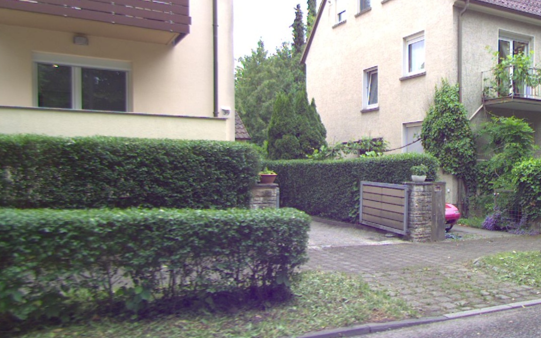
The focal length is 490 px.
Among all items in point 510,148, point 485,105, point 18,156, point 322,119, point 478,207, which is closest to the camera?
point 18,156

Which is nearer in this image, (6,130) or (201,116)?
(6,130)

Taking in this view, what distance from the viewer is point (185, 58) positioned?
1128 centimetres

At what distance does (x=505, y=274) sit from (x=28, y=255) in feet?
19.5

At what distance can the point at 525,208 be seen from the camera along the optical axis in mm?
11788

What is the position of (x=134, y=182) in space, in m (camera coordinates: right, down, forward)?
(-2.05, 0.20, 8.02)

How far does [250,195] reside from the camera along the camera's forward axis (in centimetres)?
881

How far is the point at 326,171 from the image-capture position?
13.9m

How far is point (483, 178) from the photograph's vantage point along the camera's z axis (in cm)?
1415

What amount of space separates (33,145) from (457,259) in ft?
21.6

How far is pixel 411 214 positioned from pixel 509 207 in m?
4.50

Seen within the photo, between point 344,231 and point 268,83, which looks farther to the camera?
point 268,83

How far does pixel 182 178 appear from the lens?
26.9 feet

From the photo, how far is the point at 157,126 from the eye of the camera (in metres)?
9.10

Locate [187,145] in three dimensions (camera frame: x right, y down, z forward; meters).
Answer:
(-1.31, -0.36, 8.25)

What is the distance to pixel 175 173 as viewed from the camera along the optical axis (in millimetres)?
8113

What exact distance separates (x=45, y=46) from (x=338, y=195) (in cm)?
755

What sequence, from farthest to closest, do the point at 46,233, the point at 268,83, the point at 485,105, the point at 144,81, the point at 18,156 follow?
the point at 268,83 → the point at 485,105 → the point at 144,81 → the point at 18,156 → the point at 46,233

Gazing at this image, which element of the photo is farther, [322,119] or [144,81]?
[322,119]

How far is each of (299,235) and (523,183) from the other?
8.99 m

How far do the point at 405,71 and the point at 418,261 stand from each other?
1063 cm

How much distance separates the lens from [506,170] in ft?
43.0

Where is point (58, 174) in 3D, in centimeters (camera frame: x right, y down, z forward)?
(-296, 8, 758)
